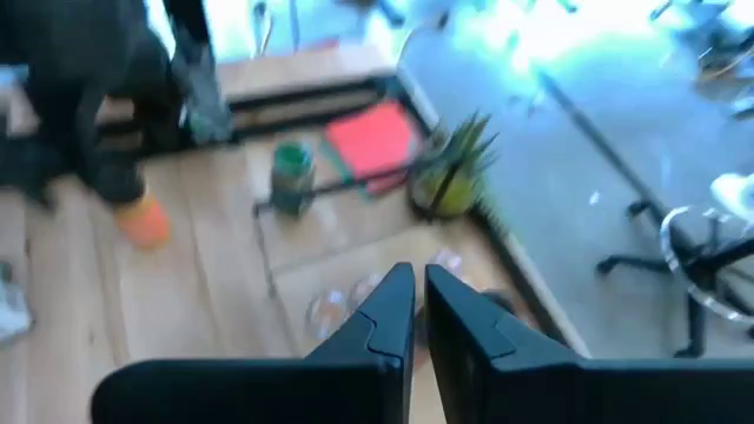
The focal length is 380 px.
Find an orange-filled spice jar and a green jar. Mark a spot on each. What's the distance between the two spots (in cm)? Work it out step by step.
Orange-filled spice jar: at (143, 222), depth ≈ 41.2 cm
Green jar: at (291, 178), depth ≈ 44.1 cm
Offset across the image ≈ 16.3 cm
Depth offset = 44.1 - 41.2 = 2.9 cm
Distance = sqrt(offset across the image^2 + depth offset^2) = sqrt(16.3^2 + 2.9^2) = 16.6 cm
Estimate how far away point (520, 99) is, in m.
2.016
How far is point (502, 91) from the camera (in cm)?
202.8
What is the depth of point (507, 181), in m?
1.684
